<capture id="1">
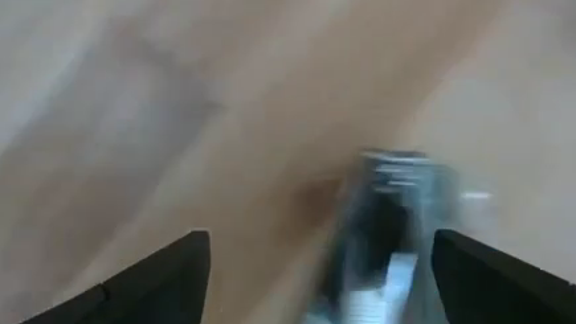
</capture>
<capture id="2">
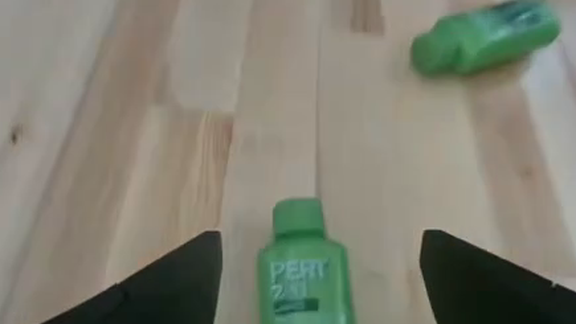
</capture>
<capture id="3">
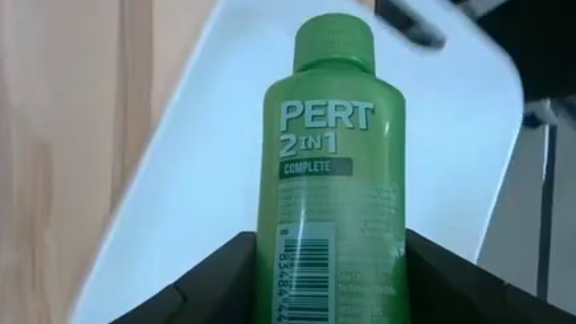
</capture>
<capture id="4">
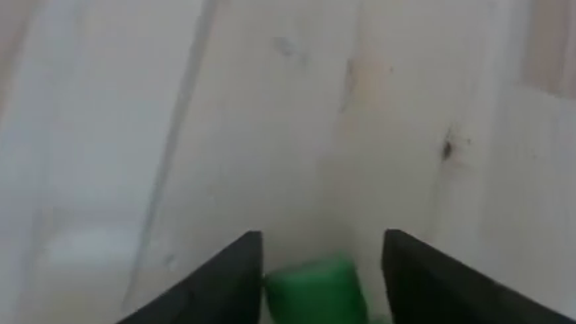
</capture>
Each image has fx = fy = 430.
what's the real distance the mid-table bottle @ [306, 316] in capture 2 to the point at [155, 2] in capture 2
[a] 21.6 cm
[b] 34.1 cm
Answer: [a] 21.6 cm
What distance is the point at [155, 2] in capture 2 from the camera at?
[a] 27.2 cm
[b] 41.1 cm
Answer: [a] 27.2 cm
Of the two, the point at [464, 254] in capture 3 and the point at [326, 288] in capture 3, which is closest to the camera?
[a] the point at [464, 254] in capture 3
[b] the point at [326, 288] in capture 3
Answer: [b] the point at [326, 288] in capture 3
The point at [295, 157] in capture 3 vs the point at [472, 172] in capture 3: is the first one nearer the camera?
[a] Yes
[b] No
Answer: [a] Yes
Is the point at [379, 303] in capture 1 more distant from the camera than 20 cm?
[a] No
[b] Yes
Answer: [a] No
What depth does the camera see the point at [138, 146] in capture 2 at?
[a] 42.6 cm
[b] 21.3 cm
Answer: [b] 21.3 cm
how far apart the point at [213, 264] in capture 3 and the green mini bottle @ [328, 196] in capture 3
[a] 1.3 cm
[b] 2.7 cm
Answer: [b] 2.7 cm
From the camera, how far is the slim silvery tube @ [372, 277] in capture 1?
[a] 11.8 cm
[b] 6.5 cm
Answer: [a] 11.8 cm
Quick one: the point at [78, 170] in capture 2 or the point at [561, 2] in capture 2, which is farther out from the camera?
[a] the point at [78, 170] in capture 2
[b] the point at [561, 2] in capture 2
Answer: [b] the point at [561, 2] in capture 2
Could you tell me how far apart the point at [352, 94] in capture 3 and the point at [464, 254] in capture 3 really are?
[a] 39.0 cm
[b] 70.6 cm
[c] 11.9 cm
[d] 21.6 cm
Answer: [c] 11.9 cm
